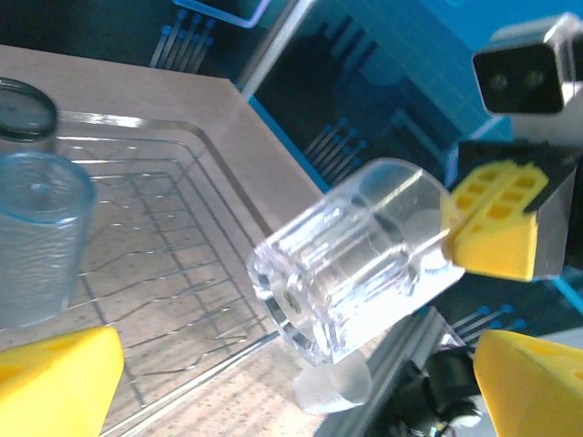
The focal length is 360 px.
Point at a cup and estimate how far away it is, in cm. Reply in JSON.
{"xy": [355, 256], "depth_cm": 15.7}
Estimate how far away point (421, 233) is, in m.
0.163
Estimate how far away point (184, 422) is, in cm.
35.3
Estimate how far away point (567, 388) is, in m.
0.063
